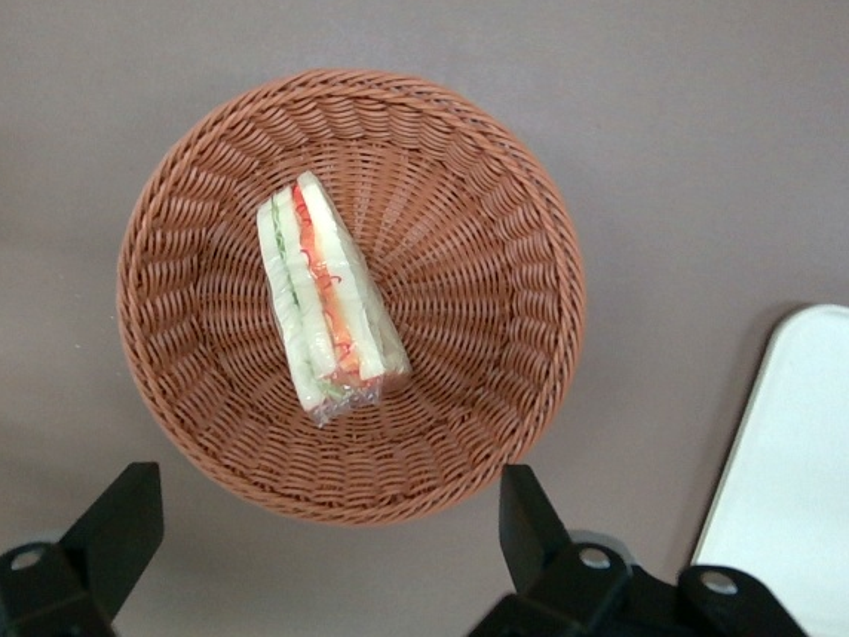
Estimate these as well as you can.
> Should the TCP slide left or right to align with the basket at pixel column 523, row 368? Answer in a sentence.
Pretty sure it's right.
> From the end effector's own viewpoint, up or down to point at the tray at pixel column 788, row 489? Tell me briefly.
Looks like down.
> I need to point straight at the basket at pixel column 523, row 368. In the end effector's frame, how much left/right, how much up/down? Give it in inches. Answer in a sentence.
The sideways and vertical offset from the gripper's axis to the basket at pixel column 523, row 368 is 4.3 in right and 1.5 in down.
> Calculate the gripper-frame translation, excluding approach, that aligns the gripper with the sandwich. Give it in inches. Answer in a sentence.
The offset is 0.5 in left and 0.7 in up.
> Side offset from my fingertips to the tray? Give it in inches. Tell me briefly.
Estimate: 12.7 in right.
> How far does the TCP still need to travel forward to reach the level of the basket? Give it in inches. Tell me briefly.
8.5 in ahead.
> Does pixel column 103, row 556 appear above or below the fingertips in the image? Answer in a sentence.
In the image, pixel column 103, row 556 is below the fingertips.
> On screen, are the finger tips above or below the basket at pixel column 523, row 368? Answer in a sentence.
In the 2D image, the finger tips are below the basket at pixel column 523, row 368.
